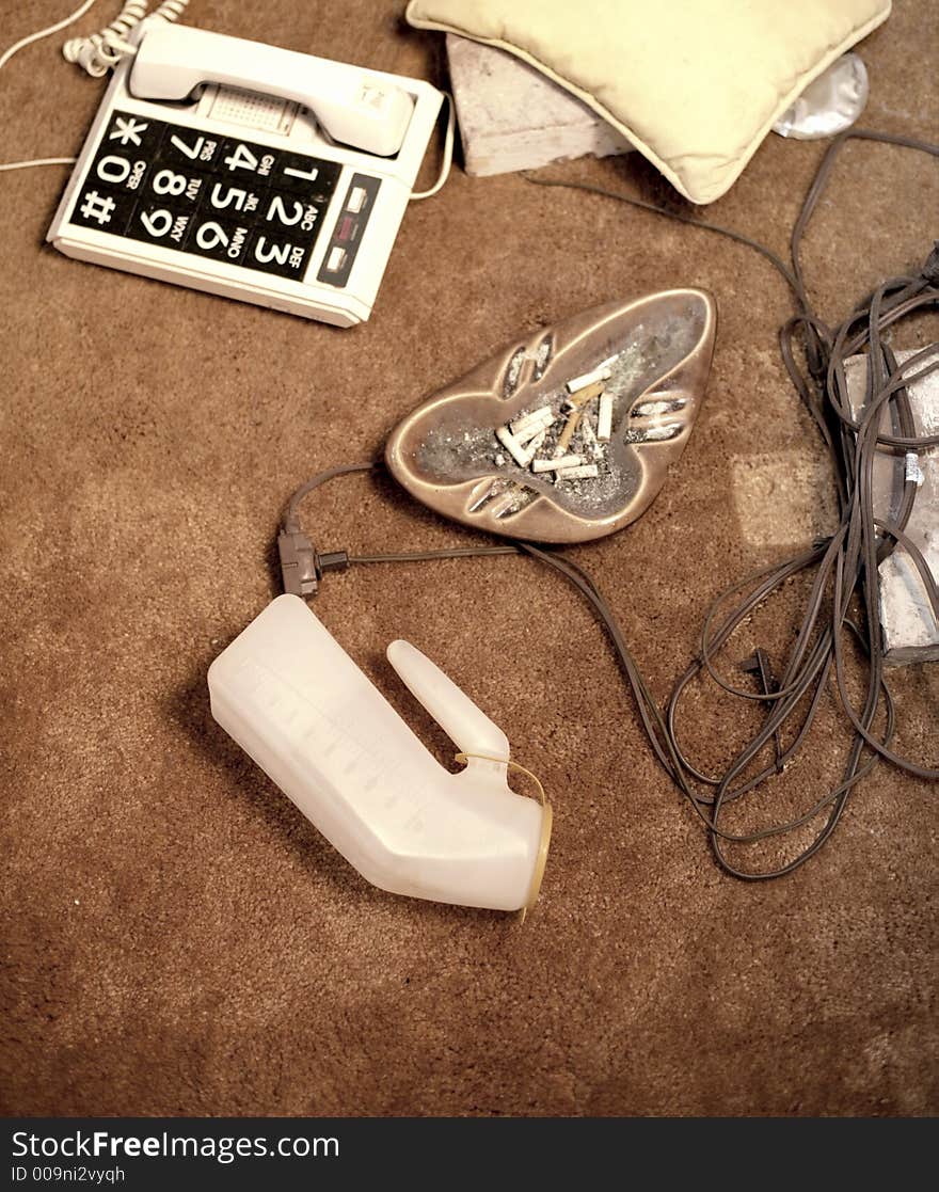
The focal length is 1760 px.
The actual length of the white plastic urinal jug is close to 0.25 meters.
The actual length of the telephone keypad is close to 0.17 meters.
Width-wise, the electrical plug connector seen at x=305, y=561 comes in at 0.04 meters.
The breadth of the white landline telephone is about 0.23 meters.
